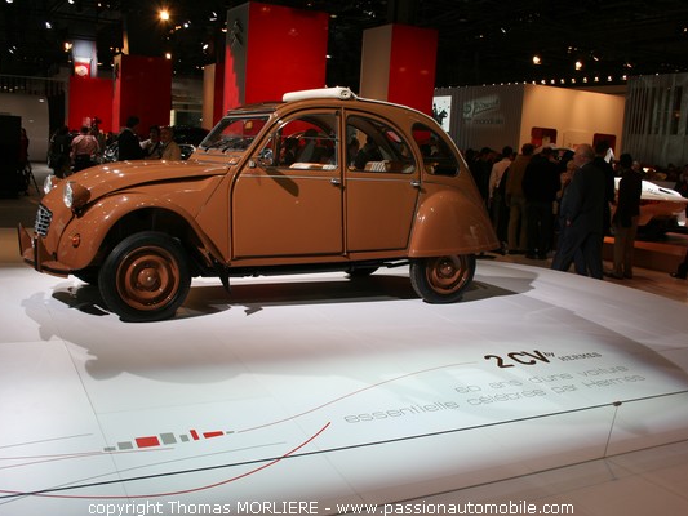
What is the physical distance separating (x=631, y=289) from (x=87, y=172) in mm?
5406

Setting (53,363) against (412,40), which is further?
(412,40)

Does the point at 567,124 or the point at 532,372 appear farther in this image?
the point at 567,124

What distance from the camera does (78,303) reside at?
536 centimetres

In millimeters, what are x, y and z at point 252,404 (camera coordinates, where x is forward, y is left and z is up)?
(3654, 470, -751)

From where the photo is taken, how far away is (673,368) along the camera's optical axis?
16.0ft

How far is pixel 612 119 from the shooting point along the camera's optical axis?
1985 centimetres

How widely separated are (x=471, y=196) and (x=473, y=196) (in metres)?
0.02

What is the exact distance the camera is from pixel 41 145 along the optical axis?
76.1 feet

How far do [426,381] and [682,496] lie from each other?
145 centimetres

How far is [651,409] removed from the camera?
3474 mm

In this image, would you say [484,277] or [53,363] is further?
[484,277]

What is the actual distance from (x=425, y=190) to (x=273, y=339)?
2.08m

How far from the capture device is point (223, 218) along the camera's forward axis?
17.2 ft

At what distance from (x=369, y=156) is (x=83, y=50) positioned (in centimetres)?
2481

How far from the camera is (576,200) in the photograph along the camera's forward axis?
749 centimetres

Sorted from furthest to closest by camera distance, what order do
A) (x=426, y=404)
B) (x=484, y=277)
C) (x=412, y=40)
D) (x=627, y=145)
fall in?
1. (x=627, y=145)
2. (x=412, y=40)
3. (x=484, y=277)
4. (x=426, y=404)

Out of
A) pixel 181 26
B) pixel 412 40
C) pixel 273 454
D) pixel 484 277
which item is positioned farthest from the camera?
pixel 181 26

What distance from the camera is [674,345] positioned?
17.9 ft

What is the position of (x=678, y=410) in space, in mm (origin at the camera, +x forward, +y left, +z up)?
(3743, -1736, -794)

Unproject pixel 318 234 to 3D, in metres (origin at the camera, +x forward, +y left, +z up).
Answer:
(5.59, 0.20, 0.19)

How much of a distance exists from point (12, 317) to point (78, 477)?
8.17 feet

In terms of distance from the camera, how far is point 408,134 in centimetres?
606
